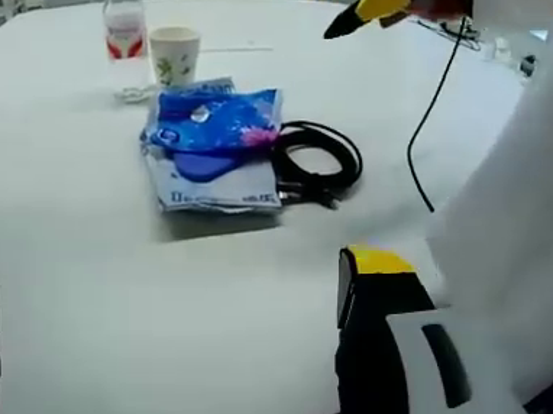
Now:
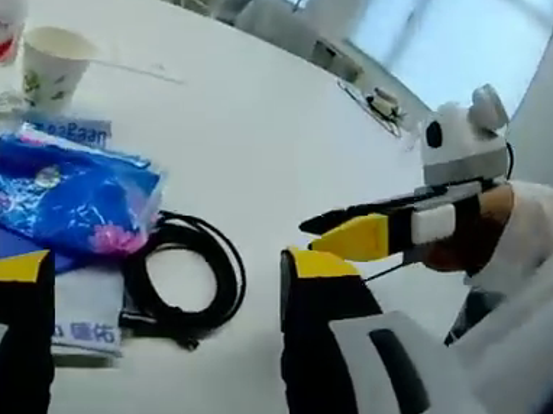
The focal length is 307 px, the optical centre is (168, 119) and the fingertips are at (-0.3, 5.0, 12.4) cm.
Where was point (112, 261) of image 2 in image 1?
[260, 155]
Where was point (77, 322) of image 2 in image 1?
[246, 196]
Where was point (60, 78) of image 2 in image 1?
[184, 57]
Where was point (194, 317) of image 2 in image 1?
[330, 179]
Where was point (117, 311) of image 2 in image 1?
[273, 182]
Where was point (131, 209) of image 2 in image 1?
[264, 114]
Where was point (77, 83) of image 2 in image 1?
[196, 59]
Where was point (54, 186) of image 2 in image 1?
[206, 118]
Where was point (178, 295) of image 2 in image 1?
[314, 167]
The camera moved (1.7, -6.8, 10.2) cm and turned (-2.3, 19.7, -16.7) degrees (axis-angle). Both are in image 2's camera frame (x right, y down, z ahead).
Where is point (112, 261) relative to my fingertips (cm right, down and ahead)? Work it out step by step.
Match in image 1: (260, 155)
Lens distortion: too large to triangulate
Depth ~ 20.1 cm
Right of the camera ~ -4.0 cm
Down from the camera ~ 10.2 cm
Offset = (right, down, depth) - fingertips = (-4.0, 10.2, 20.1) - (-0.3, 5.0, 12.4) = (-3.7, 5.2, 7.7) cm
If I closed now, would that point be between the fingertips? no
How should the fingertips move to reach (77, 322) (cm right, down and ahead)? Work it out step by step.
Match in image 1: (246, 196)
Lens distortion: too large to triangulate
Depth ~ 15.6 cm
Right of the camera ~ -5.7 cm
Down from the camera ~ 12.7 cm
Offset = (right, down, depth) - fingertips = (-5.7, 12.7, 15.6) - (-0.3, 5.0, 12.4) = (-5.4, 7.7, 3.2) cm
If I closed now, would that point be between the fingertips? no
